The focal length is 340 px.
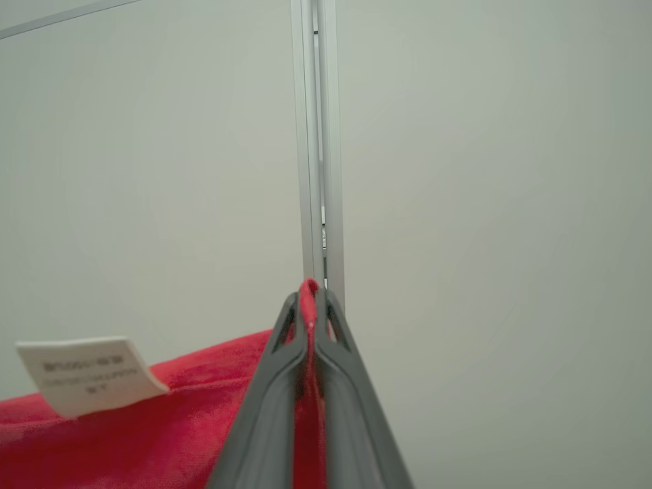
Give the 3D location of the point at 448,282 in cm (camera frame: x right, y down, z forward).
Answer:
(20.4, 6.4, 57.0)

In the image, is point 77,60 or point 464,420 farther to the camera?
point 77,60

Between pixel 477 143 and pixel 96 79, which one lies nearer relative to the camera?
pixel 477 143

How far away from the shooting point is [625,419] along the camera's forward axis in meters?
0.51

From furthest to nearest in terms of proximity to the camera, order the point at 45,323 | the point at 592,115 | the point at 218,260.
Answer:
1. the point at 45,323
2. the point at 218,260
3. the point at 592,115

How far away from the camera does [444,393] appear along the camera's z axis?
1.876ft

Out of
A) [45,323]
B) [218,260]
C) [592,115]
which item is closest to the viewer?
[592,115]

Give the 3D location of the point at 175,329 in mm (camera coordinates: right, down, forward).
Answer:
(-315, 176, 667)

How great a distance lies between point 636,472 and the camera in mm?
509

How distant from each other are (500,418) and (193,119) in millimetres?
768

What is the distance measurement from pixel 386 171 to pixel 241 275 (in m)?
0.33

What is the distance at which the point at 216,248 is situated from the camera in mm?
648

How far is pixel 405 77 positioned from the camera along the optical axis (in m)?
0.58

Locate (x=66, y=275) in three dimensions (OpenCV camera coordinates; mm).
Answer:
(-589, 69, 714)

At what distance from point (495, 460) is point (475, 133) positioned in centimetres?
54.7

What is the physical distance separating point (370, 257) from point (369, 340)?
0.15m

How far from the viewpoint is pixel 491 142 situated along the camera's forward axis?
55.3cm

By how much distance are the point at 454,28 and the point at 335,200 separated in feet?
1.07

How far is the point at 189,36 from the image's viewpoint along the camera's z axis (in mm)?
636

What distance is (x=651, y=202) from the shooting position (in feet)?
1.66

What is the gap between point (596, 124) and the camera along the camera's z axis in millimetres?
520

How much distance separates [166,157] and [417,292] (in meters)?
0.55

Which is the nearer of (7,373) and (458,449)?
(458,449)
